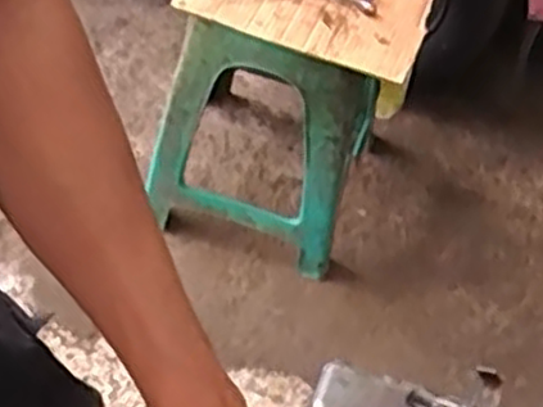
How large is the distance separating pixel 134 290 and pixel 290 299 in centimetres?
99.4

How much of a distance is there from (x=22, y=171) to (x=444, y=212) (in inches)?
47.38

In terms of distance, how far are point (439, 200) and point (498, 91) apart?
0.277 metres

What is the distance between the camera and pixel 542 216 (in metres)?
1.531

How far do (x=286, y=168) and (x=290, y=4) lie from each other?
0.473 metres

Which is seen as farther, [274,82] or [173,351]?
[274,82]

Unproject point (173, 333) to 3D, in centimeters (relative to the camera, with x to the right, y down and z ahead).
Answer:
(-4.9, 6.6, 44.3)

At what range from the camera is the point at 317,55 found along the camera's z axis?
42.05 inches

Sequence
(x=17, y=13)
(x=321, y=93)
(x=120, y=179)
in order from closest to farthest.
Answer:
(x=17, y=13), (x=120, y=179), (x=321, y=93)

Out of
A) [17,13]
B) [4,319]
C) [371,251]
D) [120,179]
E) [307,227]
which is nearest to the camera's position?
[17,13]

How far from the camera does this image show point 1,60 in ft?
1.268

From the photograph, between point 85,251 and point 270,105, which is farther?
point 270,105

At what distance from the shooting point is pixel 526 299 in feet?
4.723

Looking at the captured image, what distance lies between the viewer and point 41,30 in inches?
15.35

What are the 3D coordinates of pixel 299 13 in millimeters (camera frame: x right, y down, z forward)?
(36, -242, 1097)

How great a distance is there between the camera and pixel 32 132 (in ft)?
1.303

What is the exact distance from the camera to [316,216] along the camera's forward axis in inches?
51.28

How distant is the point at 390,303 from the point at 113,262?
102.7 cm

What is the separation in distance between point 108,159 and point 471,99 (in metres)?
1.407

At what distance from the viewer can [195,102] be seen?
1.170m

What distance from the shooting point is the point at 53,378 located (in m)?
0.807

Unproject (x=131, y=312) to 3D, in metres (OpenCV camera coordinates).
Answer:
(-0.068, 0.053, 0.429)

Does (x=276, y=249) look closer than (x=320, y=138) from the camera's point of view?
No
